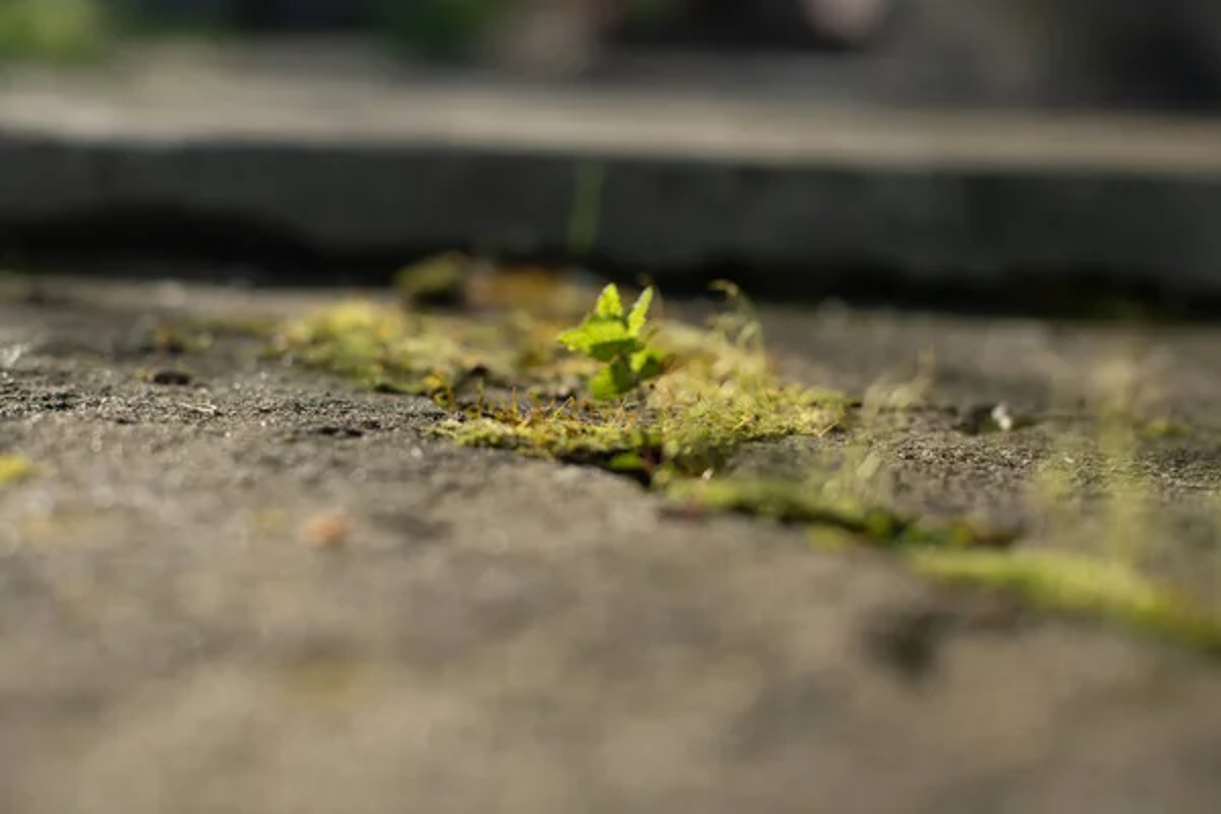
| estimated width of the green sprout at (617,344) | 2.1 cm |
| depth reading for the green leaf at (599,338) | 40.2 cm |
| the green sprout at (617,344) range from camera | 40.2 cm |
